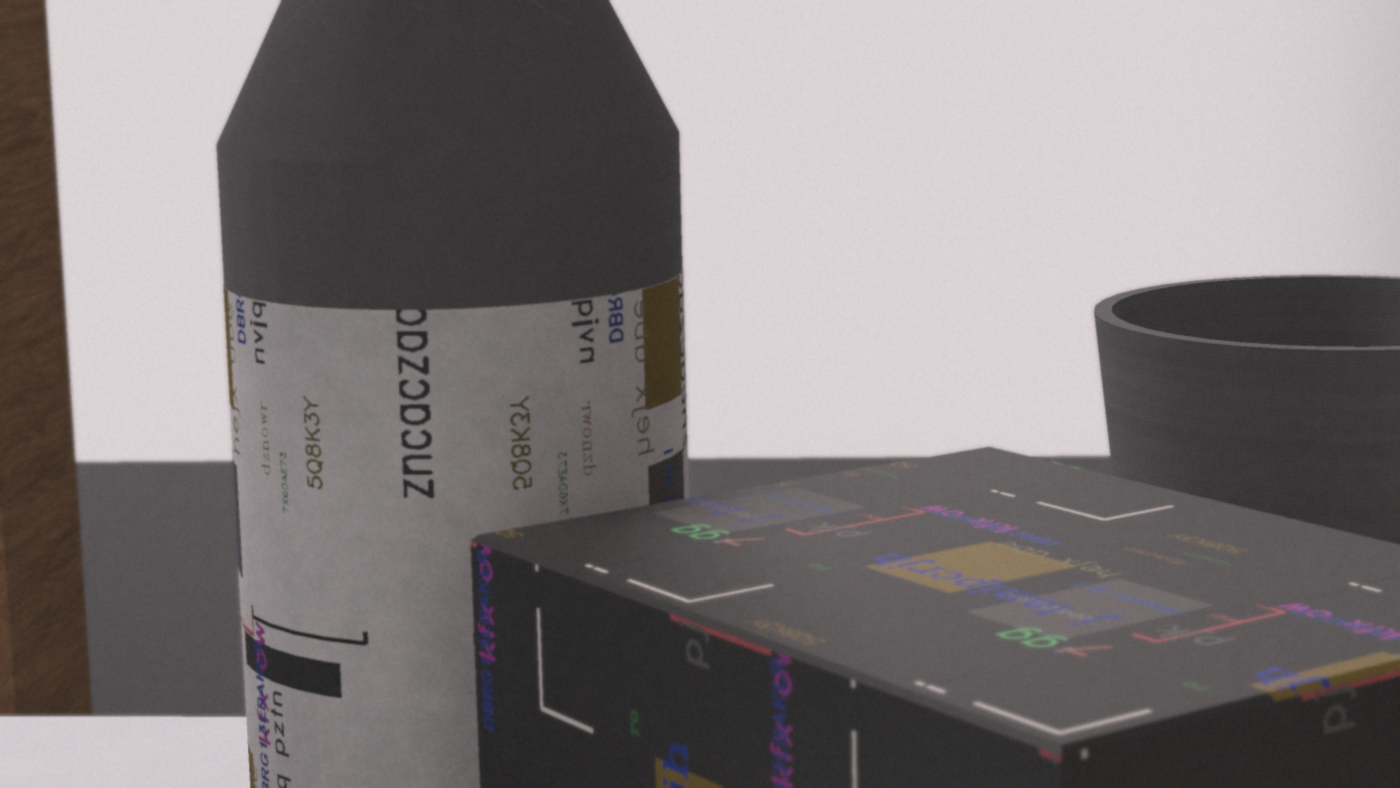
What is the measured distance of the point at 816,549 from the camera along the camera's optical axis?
0.357 metres

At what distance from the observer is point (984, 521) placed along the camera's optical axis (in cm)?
36.9

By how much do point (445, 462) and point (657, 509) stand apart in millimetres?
31

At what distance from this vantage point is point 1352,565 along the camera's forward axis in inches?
13.49

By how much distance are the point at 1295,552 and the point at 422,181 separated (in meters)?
0.124

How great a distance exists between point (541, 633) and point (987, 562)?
0.185 feet

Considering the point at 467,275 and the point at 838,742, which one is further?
the point at 467,275

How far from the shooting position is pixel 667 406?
409mm

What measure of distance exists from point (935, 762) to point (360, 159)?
134 millimetres

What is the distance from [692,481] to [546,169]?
14.429 feet

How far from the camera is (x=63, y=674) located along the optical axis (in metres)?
3.162

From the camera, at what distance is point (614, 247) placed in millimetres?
394

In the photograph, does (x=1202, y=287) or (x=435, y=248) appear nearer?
(x=435, y=248)

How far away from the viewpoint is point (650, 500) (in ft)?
1.332

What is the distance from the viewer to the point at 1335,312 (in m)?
0.513

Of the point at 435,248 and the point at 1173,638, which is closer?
the point at 1173,638

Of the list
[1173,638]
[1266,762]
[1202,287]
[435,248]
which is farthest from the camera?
[1202,287]

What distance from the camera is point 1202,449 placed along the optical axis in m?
0.454

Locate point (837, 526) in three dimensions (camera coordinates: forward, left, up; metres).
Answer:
(0.369, -0.018, -0.017)

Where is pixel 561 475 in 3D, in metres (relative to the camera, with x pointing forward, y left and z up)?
(0.394, 0.019, -0.011)

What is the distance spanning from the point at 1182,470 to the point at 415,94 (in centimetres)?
14.7

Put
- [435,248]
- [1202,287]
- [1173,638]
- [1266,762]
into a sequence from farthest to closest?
[1202,287] > [435,248] > [1173,638] > [1266,762]

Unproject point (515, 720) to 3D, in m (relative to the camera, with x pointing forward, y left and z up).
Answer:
(0.365, 0.024, -0.042)
